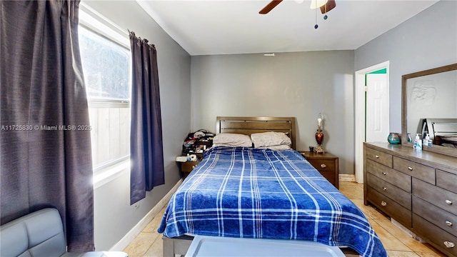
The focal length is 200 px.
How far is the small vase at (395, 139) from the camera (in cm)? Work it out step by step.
Edge pixels: (387, 138), (401, 138)
Real size ≈ 18.0 cm
Apparent size = 401 - 387 = 14 px
Distance from the camera = focal length * real size / apparent size = 200 * 18.0 / 14 = 257.1 cm
